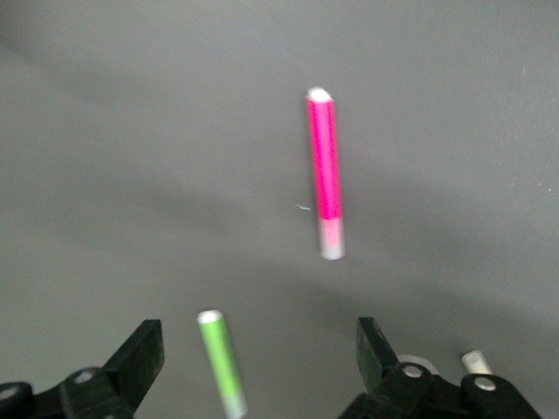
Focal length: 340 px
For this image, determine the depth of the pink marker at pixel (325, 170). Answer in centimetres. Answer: 25.6 cm.
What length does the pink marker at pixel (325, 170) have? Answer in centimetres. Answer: 13.9 cm, roughly.
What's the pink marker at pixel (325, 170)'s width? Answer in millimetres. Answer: Approximately 19 mm.
